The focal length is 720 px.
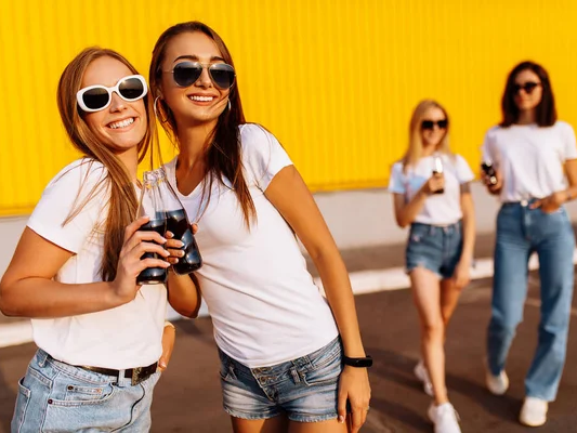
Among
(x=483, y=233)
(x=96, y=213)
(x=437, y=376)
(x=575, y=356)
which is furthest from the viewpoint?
(x=483, y=233)

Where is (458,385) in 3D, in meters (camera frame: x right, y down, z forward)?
(1.27, 1.27, 5.39)

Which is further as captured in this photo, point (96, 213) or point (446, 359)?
point (446, 359)

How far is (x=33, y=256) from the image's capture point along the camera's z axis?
202 centimetres

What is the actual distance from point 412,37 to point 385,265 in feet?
14.6

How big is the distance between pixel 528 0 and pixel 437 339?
10.3 metres

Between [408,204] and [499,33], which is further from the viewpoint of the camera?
[499,33]

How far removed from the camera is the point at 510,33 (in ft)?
42.9

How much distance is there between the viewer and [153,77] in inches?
101

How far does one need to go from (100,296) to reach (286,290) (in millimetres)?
611

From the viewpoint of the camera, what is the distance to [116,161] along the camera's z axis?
2209 millimetres

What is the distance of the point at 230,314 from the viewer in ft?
7.83

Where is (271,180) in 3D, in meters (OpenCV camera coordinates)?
(-0.05, -0.11, 2.24)

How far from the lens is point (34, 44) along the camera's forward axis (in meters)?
9.38

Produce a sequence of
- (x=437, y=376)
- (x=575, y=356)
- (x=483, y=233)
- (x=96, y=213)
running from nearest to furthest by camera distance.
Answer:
(x=96, y=213)
(x=437, y=376)
(x=575, y=356)
(x=483, y=233)

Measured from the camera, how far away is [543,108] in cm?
495

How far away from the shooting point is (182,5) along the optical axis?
10.3 m

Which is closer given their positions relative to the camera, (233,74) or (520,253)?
(233,74)

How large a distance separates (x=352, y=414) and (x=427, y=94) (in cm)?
1062

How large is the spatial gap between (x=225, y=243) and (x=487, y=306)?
6.18 m

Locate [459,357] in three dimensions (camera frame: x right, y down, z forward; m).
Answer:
(1.45, 1.20, 6.10)

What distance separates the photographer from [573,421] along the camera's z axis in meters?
4.61

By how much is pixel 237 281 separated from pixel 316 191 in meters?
9.14
